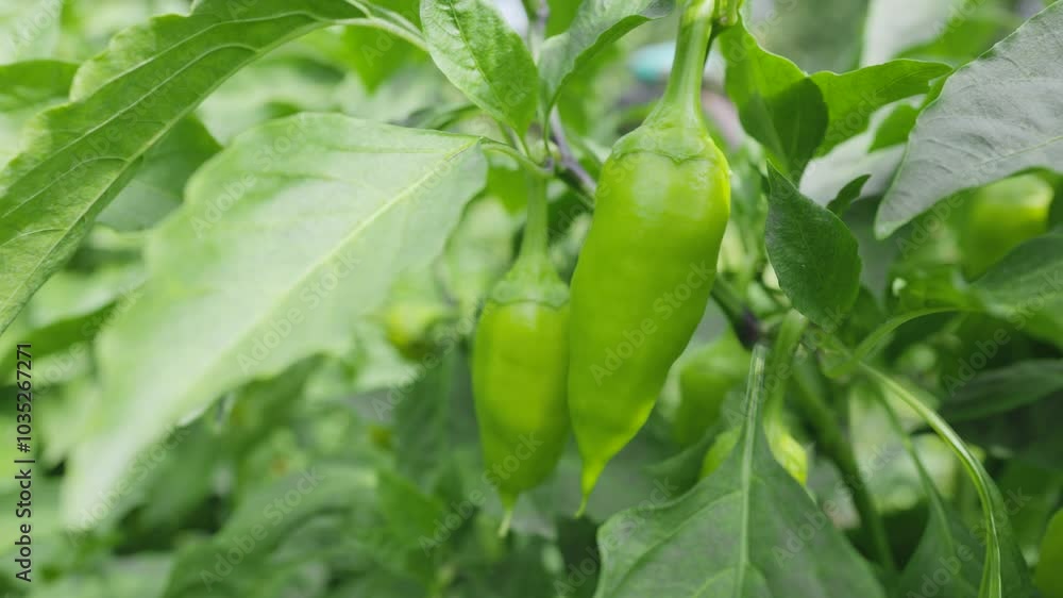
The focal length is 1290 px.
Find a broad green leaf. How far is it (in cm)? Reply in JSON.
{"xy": [269, 271], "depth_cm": 23.4}
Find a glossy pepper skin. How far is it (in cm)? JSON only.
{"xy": [645, 262], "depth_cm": 26.2}
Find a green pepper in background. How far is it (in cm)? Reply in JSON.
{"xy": [523, 366], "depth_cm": 29.3}
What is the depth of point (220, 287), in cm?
22.8
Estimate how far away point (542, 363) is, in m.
0.294
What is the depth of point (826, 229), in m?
0.267
